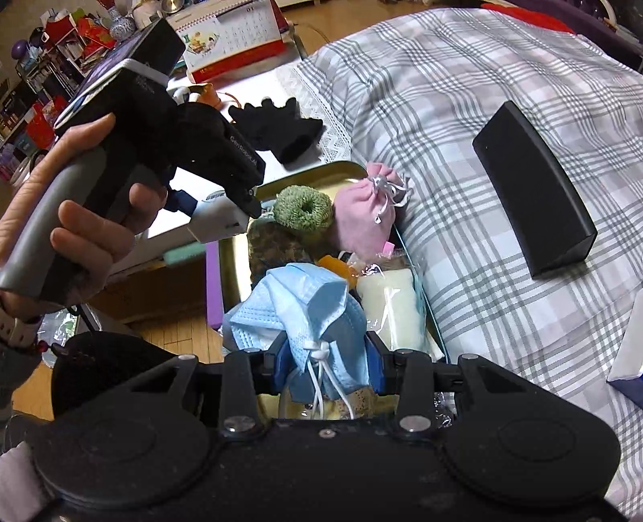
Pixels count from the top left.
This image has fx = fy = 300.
distance from camera to the point at (x=435, y=132) = 0.302 metres.
the point at (x=159, y=334) compared to the point at (x=574, y=146), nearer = The point at (x=574, y=146).
depth at the point at (x=550, y=260) = 0.192 metres.
the point at (x=180, y=155) camera distance = 0.166 metres.
range to the point at (x=444, y=103) = 0.308 metres.
camera-to-point at (x=484, y=114) distance = 0.304 metres.
